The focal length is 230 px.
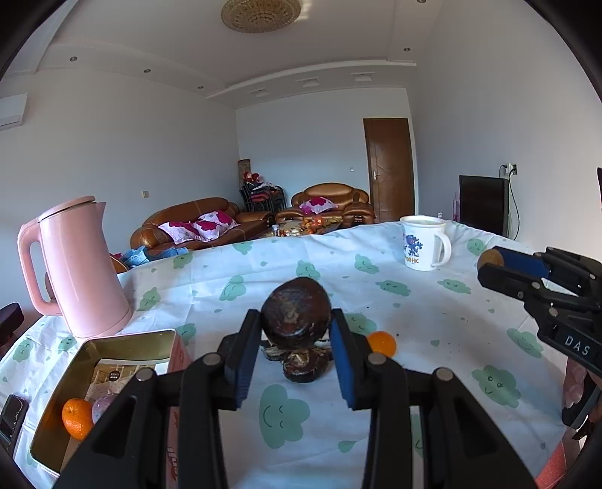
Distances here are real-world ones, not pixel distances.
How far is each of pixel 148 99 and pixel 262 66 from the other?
1791 millimetres

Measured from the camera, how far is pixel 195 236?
7.771 feet

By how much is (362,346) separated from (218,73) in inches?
158.05

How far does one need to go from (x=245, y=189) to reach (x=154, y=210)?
193.5cm

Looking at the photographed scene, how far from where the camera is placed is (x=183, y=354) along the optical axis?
0.690ft

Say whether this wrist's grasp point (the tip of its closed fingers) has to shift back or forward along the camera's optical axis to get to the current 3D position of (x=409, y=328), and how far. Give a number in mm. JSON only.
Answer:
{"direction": "forward", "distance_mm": 123}

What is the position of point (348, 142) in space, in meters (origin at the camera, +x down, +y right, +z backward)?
(-2.169, 1.018, -3.880)

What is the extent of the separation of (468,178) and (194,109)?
13.139 ft

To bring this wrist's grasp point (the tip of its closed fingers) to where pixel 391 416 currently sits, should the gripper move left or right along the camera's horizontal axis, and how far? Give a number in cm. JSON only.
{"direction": "right", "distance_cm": 2.8}

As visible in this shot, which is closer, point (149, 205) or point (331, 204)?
point (149, 205)

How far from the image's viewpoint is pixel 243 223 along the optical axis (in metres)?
3.372

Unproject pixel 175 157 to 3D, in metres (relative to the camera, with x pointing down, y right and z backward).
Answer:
(-1.470, -1.765, -2.844)

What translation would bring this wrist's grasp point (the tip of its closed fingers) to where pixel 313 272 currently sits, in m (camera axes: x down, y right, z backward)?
(-0.005, 0.038, -0.321)

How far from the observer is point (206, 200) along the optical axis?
10.691 feet

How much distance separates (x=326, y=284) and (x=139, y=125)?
322.0cm

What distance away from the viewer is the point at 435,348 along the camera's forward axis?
21.0cm

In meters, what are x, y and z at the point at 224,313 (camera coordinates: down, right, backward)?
(0.087, -0.108, -0.339)

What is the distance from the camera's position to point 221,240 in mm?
2533

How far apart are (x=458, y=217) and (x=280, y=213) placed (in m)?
2.613

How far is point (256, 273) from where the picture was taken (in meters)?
0.441

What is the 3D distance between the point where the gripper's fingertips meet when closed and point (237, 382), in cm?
6.4

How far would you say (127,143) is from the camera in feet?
6.609

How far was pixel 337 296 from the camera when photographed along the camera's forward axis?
353 millimetres

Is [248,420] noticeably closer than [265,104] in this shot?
Yes

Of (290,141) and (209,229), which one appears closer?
(209,229)

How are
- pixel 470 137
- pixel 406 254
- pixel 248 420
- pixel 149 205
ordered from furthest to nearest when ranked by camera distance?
pixel 149 205
pixel 470 137
pixel 406 254
pixel 248 420

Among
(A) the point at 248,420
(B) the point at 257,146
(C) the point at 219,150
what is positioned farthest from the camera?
(B) the point at 257,146
